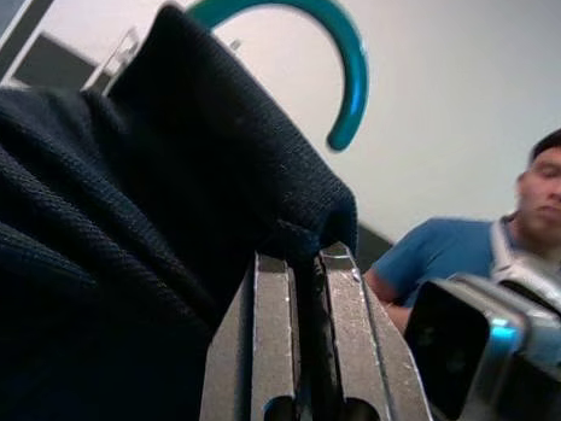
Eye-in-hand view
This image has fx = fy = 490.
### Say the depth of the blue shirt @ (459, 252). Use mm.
996 millimetres

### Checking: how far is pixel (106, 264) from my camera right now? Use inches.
3.5 inches

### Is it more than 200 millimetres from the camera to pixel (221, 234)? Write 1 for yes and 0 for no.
0

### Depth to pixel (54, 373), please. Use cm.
9.7 centimetres

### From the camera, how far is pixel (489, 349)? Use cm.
17.3 centimetres

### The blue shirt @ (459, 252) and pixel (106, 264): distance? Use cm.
98.9 centimetres

